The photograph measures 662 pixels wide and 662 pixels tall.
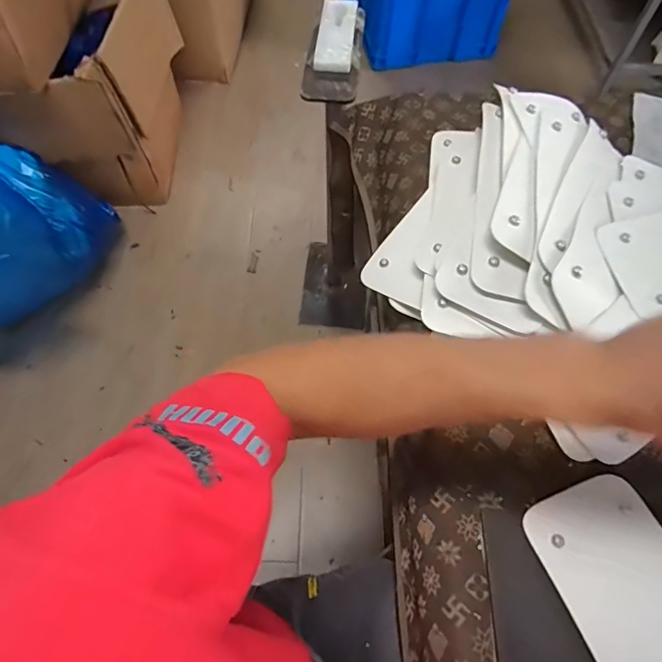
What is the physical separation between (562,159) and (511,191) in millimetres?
101

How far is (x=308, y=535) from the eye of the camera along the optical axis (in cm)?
112.3

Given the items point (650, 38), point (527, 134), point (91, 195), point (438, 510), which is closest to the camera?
point (438, 510)

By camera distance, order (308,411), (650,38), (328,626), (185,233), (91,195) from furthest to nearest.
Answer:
1. (650,38)
2. (185,233)
3. (91,195)
4. (328,626)
5. (308,411)

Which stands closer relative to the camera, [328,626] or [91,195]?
[328,626]

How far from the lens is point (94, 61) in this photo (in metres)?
1.167

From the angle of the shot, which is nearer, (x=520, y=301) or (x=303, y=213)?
(x=520, y=301)

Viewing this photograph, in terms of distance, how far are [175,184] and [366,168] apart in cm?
105.0

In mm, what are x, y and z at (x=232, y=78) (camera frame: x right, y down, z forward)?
(-385, -985, 1838)

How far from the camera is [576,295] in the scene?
1.499ft

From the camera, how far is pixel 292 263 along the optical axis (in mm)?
1486

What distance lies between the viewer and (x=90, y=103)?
3.904ft

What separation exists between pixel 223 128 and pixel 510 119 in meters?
1.390

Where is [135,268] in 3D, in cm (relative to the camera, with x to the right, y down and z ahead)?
(-61.8, -19.7, 145.8)

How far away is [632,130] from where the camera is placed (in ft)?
2.286

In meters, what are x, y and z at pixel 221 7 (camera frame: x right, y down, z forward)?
(-0.400, -1.175, 1.716)

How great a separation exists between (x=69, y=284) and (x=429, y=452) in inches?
49.25

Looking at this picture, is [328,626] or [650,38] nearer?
[328,626]

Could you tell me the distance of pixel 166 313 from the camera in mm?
1379

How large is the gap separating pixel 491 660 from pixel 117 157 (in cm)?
146.1

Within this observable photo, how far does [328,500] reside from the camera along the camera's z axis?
115.8 cm

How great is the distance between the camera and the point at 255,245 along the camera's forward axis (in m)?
1.536

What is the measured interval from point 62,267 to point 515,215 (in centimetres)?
121.4
